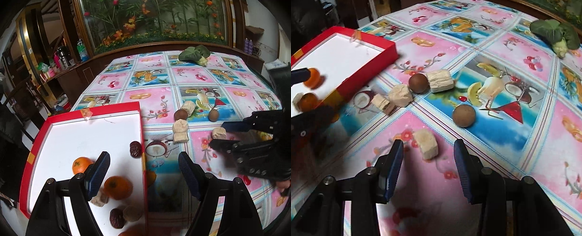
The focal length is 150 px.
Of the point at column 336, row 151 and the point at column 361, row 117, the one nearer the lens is the point at column 336, row 151.
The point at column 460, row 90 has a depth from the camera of 17.2 centimetres.
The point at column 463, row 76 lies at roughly 18.7 centimetres from the camera.
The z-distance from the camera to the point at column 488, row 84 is 17.7 centimetres.
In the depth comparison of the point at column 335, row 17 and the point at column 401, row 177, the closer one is the point at column 401, row 177.
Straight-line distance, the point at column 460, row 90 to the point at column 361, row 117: 12.1 centimetres.
